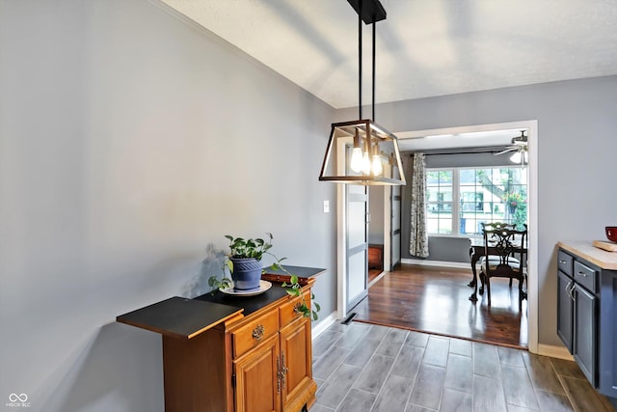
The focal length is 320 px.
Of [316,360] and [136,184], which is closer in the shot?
[136,184]

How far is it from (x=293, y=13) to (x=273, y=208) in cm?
133

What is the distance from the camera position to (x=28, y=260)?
116cm

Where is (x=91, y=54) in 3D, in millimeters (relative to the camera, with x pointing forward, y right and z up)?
(1352, -914, 636)

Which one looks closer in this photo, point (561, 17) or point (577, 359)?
point (561, 17)

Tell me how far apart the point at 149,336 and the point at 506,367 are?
8.68 feet

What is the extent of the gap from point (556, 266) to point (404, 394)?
175cm

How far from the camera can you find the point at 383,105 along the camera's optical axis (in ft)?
11.1

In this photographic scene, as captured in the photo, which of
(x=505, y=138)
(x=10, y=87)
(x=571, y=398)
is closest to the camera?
(x=10, y=87)

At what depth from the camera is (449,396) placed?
7.20 feet

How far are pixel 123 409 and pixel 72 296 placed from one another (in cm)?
60

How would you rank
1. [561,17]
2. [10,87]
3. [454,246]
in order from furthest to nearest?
[454,246] → [561,17] → [10,87]

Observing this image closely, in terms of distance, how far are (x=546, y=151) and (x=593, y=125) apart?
15.0 inches

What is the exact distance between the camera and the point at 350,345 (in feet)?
9.68

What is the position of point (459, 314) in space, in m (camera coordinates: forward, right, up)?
(3.78, 1.77, -1.27)

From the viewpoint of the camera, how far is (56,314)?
1.24m

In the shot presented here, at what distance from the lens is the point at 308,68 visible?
252cm

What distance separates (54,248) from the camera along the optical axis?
1.23m

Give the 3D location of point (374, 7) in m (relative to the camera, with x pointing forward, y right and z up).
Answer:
(1.54, 0.32, 0.95)

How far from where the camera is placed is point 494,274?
165 inches

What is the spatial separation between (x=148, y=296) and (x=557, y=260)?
3.14 meters

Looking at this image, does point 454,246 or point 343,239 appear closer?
point 343,239

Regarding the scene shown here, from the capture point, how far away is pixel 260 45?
2.12 metres
